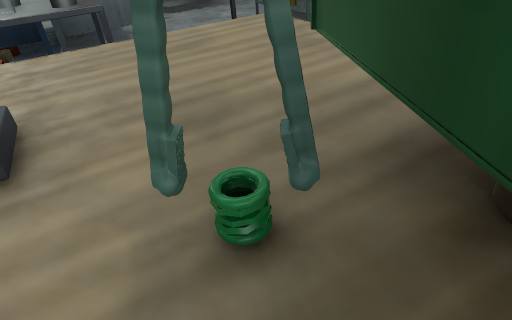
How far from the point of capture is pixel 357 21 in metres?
0.213

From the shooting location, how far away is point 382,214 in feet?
0.774

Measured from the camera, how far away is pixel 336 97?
1.309ft

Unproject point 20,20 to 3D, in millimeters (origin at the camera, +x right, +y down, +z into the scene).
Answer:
(-971, -575, 1420)

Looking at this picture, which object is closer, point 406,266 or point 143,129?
point 406,266

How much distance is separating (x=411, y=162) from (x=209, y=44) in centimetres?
46.5

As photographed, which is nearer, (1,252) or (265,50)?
(1,252)

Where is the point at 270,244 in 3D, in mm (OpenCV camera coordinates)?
(9, 54, 222)

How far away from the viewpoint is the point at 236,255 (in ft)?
0.710

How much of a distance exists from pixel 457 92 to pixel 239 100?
303 mm

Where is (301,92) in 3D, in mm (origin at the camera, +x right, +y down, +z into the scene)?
(23, -34, 172)

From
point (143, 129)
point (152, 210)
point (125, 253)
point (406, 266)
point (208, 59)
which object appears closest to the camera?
point (406, 266)

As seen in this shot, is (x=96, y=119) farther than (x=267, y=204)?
Yes

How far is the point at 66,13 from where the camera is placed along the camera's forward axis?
58.30 inches

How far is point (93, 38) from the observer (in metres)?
3.684

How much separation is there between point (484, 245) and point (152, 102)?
21.0 cm

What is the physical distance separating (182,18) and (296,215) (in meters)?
5.514

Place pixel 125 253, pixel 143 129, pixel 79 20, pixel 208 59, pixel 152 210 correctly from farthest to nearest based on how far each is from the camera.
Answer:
pixel 79 20, pixel 208 59, pixel 143 129, pixel 152 210, pixel 125 253

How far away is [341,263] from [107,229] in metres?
0.163

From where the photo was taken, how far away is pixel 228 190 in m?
0.230

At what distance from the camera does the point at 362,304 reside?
0.597 feet

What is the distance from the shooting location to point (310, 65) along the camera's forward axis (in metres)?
0.496

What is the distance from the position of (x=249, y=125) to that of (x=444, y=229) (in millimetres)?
205
